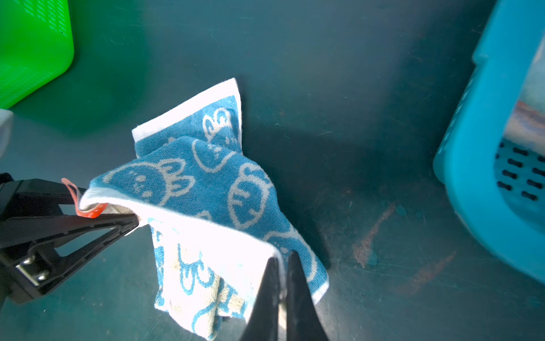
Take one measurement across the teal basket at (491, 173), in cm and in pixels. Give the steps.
Actual size ≈ 8.7 cm
Opposite edges: (489, 20), (489, 249)
Apparent size = 249 - 20 = 229 px
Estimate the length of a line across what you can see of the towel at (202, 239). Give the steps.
Actual size ≈ 22.1 cm
Opposite edges: (147, 122), (239, 317)
Apparent size = √((239 - 147)² + (317 - 122)²) = 216 px
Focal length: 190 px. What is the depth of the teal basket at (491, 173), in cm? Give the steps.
Distance from the camera = focal length · actual size / apparent size = 190 · 8.7 / 229 = 7.2 cm
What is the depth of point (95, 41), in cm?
27.9
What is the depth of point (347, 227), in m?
0.173
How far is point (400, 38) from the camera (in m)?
0.174
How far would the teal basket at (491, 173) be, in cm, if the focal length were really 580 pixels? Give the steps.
Distance from the camera = focal length · actual size / apparent size = 580 · 8.7 / 229 = 22.0 cm
